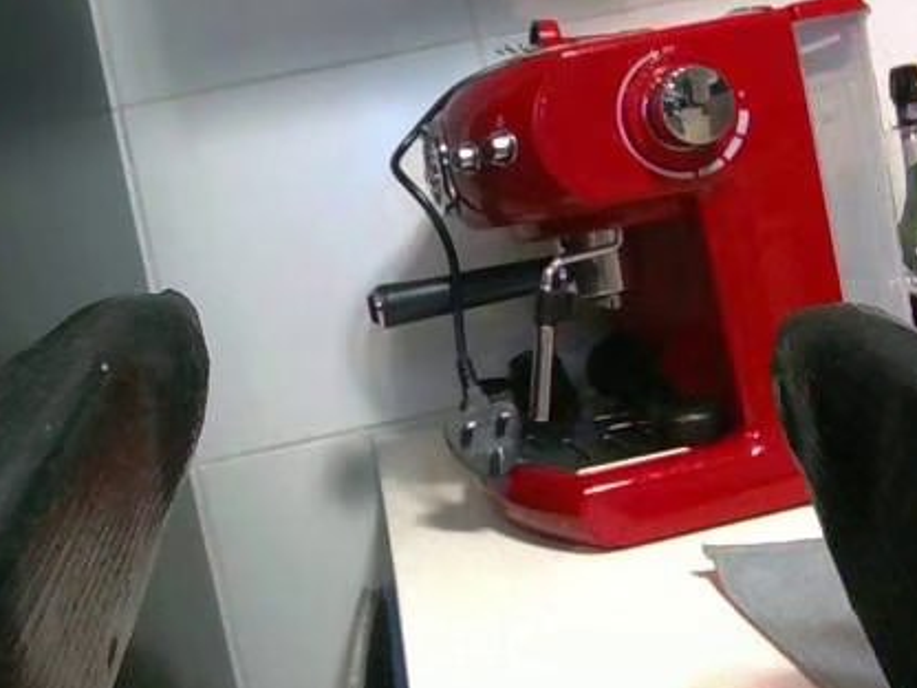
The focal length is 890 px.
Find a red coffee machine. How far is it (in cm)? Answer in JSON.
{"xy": [640, 151], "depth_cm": 47.7}
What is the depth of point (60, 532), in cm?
6.4
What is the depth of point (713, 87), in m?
0.47
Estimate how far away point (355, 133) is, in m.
0.69
